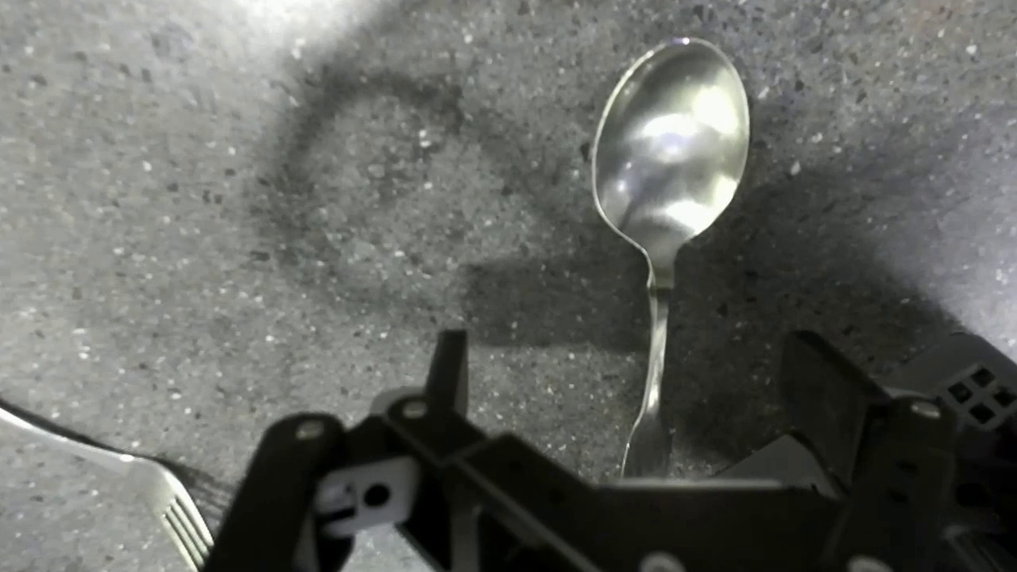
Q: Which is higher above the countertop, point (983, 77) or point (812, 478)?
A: Point (812, 478) is higher.
